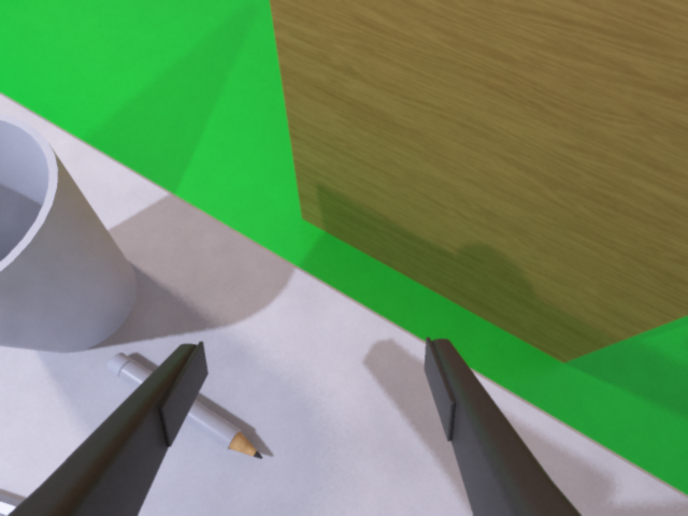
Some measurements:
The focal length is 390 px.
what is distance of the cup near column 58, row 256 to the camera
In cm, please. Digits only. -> 14.7
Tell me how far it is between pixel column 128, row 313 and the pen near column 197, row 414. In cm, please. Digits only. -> 7.2
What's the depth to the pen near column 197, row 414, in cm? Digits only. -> 18.7
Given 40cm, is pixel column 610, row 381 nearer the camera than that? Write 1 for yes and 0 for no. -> 0
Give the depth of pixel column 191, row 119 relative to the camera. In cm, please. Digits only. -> 120.4
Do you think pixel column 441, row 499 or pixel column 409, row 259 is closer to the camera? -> pixel column 441, row 499
